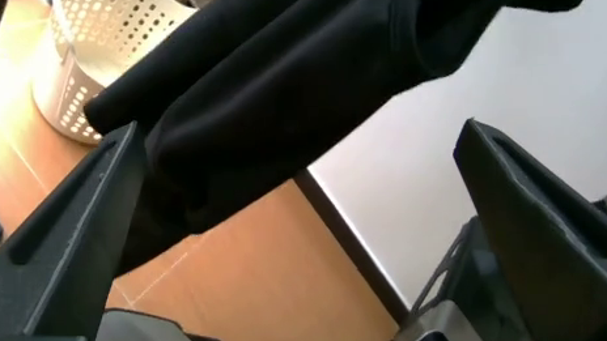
Is distance camera to the surface at <11, 153> smaller than 200 cm? Yes or no?
Yes
Give me the range from the camera to the surface at <432, 331>. I need it in cm.
45.6
Range to the surface at <28, 50> (cm)?
113.5
What is the Euclidean distance between the surface at <557, 84> and the surface at <28, 50> (cm)?
148.4
How far away does the surface at <90, 38> sit from the point where this was shot (cm)?
117.4
Say the depth of the surface at <557, 84>. I need it in cm.
118.7
